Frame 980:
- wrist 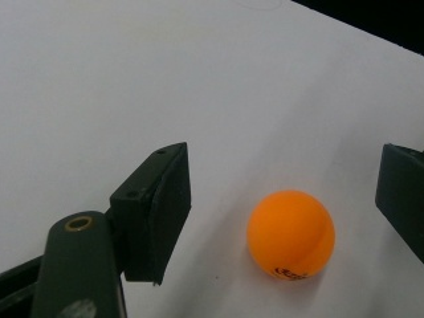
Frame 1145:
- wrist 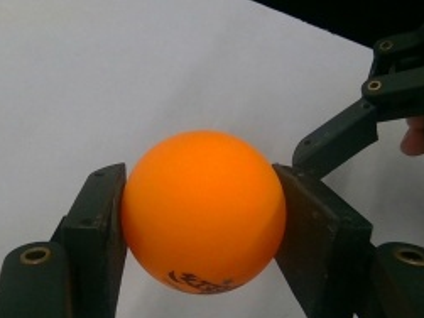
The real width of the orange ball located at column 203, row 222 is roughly 3 centimeters.
